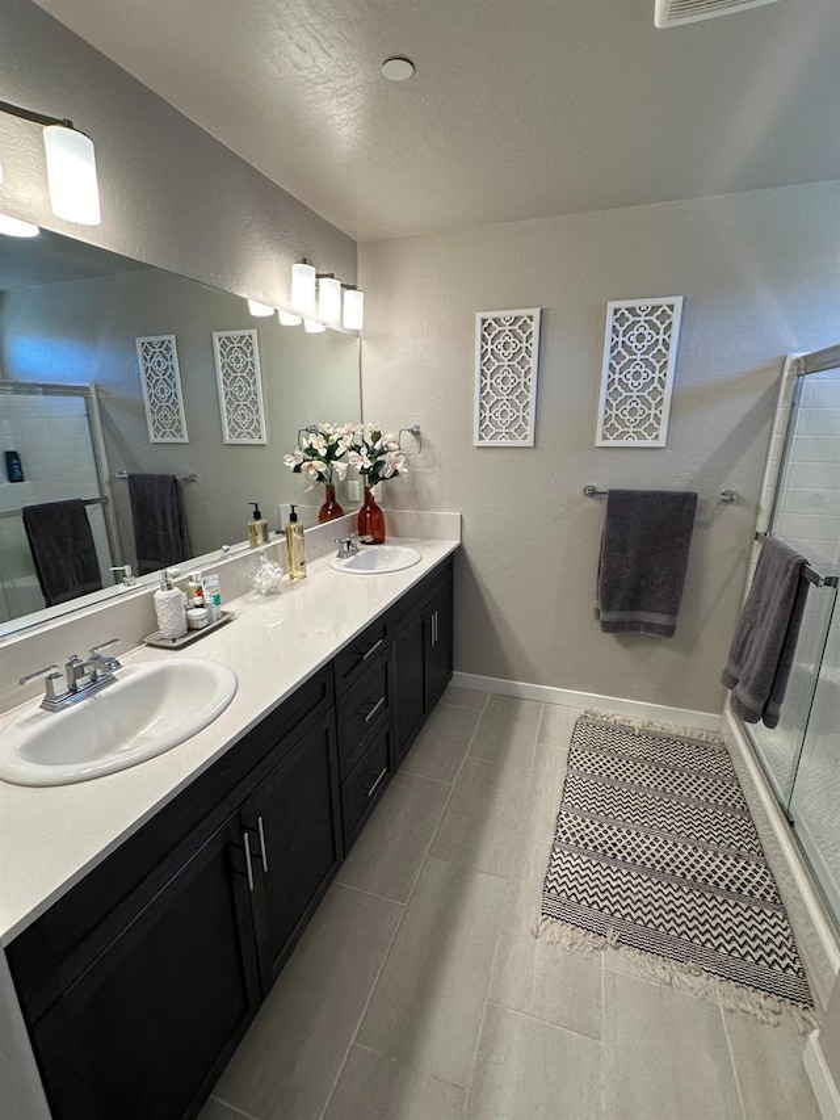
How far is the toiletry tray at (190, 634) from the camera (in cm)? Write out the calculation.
Edges: (144, 645), (234, 616)
True span: about 27.1 cm
Span in the image = sqrt((234 - 144)^2 + (645 - 616)^2) = 95 px
Focal length: about 500 px
Distance = focal length * true span / span in the image = 500 * 27.1 / 95 = 142.6 cm
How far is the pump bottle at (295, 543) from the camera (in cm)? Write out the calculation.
Edges: (292, 504), (297, 581)
True span: about 30.6 cm
Span in the image = sqrt((297 - 292)^2 + (581 - 504)^2) = 77 px
Distance = focal length * true span / span in the image = 500 * 30.6 / 77 = 198.7 cm
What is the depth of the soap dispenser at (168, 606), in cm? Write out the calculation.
Edges: (169, 570), (171, 641)
True span: about 20.4 cm
Span in the image = sqrt((171 - 169)^2 + (641 - 570)^2) = 71 px
Distance = focal length * true span / span in the image = 500 * 20.4 / 71 = 143.7 cm
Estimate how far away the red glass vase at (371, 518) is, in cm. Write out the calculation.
Edges: (370, 486), (369, 545)
True span: about 29.8 cm
Span in the image = sqrt((370 - 369)^2 + (545 - 486)^2) = 59 px
Distance = focal length * true span / span in the image = 500 * 29.8 / 59 = 252.5 cm
